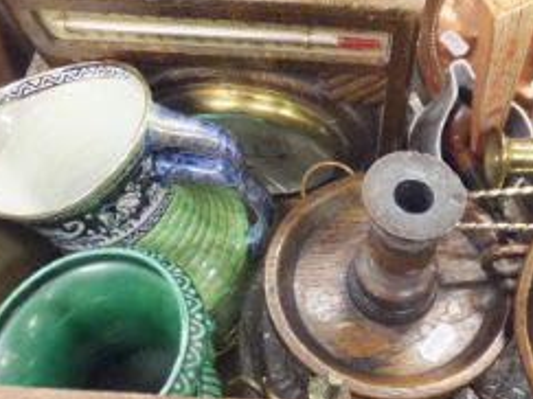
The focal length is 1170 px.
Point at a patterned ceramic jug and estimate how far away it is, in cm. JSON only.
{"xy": [108, 172], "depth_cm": 60.8}
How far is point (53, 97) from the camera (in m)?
0.662
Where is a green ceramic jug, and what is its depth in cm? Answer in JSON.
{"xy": [104, 329], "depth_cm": 64.3}
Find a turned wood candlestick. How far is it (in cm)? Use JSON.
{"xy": [387, 283], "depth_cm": 64.1}
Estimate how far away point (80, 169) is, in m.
0.667
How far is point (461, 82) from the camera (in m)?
0.724
